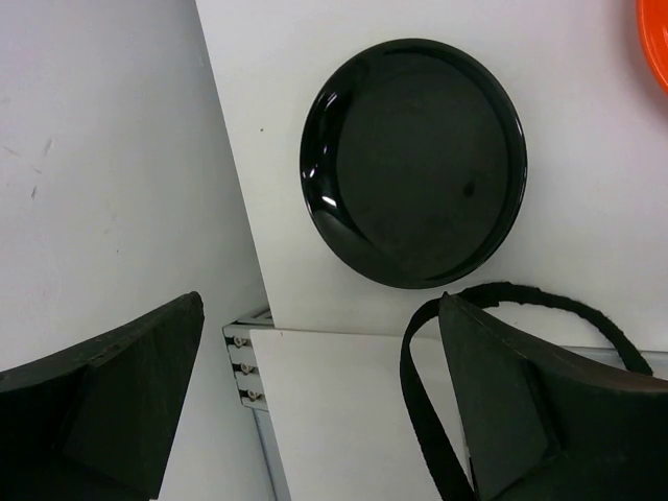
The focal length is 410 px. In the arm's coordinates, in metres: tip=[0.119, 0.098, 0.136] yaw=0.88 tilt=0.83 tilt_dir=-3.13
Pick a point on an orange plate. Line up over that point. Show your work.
Orange plate: at (650, 28)
Where the gripper would land: (444, 235)
Offset right in the image ≈ 0.086 m
Offset up in the image ≈ 0.101 m
Image right, in the arm's axes = (cos(yaw), sin(yaw)) = (cos(0.88), sin(0.88)) = (0.637, 0.771)
Image up, in the arm's axes = (-sin(yaw), cos(yaw)) = (-0.771, 0.637)
Move = offset right × image right + offset up × image up = 0.086 × (0.637, 0.771) + 0.101 × (-0.771, 0.637) = (-0.023, 0.131) m
New position = tip + move = (0.119, 0.098) + (-0.023, 0.131) = (0.096, 0.229) m
Length of the move = √((-0.023)² + 0.131²) = 0.133 m
Lined up already (within 0.02 m)? 0.133 ≥ 0.02, so no
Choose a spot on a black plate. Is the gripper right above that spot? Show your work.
Black plate: at (413, 157)
Where the gripper would land: (444, 235)
Offset right in the image ≈ -0.022 m
Offset up in the image ≈ 0.047 m
Image right, in the arm's axes = (cos(yaw), sin(yaw)) = (cos(0.88), sin(0.88)) = (0.637, 0.771)
Image up, in the arm's axes = (-sin(yaw), cos(yaw)) = (-0.771, 0.637)
Move = offset right × image right + offset up × image up = -0.022 × (0.637, 0.771) + 0.047 × (-0.771, 0.637) = (-0.050, 0.013) m
New position = tip + move = (0.119, 0.098) + (-0.050, 0.013) = (0.069, 0.111) m
Length of the move = √((-0.050)² + 0.013²) = 0.052 m
Lined up (within 0.02 m)? 0.052 ≥ 0.02, so no
